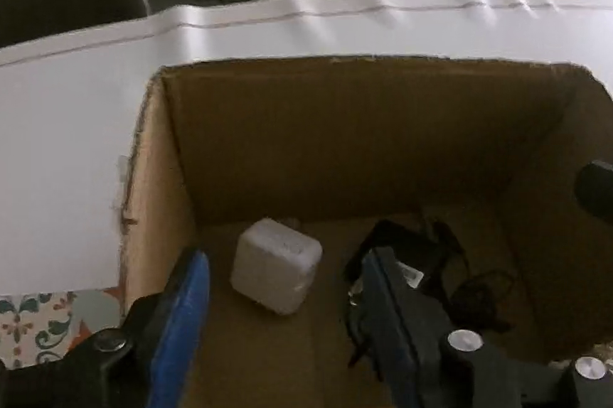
The white power adapter at (276, 261) width (cm)?
4.7
How much distance separates the camera from the cardboard box at (340, 145) (cm)?
23.7
how far is the white power adapter at (276, 261) from the cardboard box at (340, 145) in real life
[cm]
7.3
